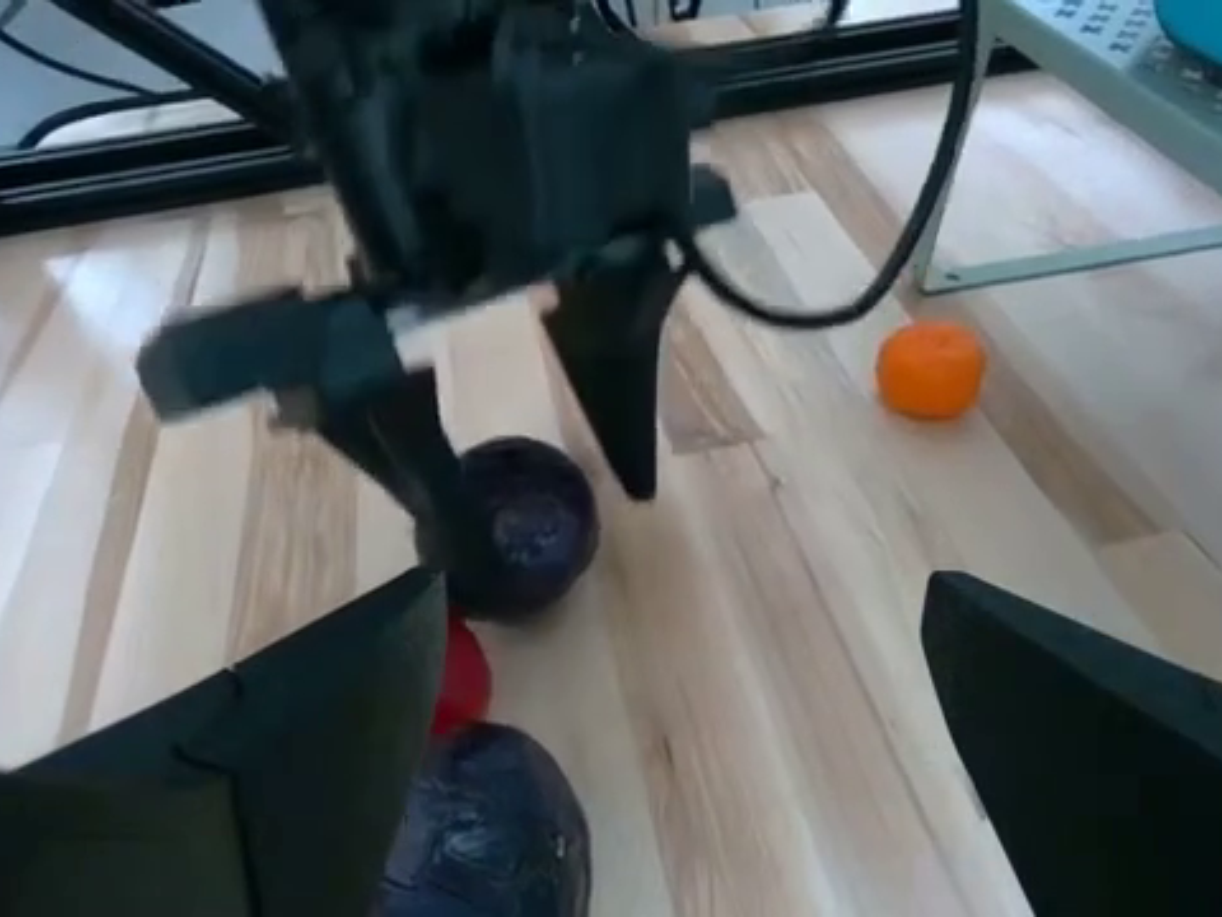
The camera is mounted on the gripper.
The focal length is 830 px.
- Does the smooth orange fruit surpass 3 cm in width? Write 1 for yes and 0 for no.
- 1
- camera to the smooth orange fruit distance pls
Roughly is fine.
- 33 cm.
